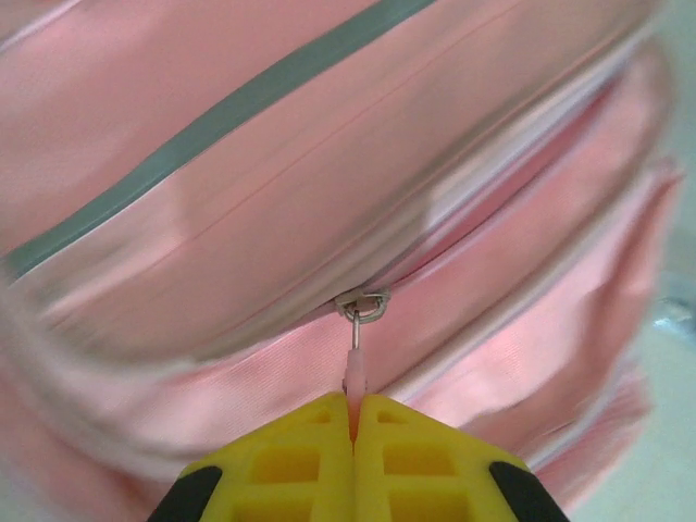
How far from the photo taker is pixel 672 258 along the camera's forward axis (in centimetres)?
31.3

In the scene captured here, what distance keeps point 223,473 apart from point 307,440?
15 millimetres

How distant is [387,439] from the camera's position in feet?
0.235

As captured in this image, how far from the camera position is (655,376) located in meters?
0.278

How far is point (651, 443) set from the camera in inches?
10.28

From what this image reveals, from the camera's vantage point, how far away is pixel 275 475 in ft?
0.238

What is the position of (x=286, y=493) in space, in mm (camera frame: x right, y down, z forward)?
(-9, 32, 59)

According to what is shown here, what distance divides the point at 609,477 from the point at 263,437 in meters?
0.261

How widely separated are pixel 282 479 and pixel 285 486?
1.5 cm

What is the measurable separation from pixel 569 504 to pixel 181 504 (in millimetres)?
255

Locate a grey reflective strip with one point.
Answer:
(219, 121)

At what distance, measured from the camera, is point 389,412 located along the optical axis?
0.270 ft

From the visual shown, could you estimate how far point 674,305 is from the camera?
290 millimetres

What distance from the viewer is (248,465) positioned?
6.4 cm

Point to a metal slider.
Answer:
[361,306]

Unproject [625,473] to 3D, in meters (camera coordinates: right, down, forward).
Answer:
(0.164, 0.126, 0.251)
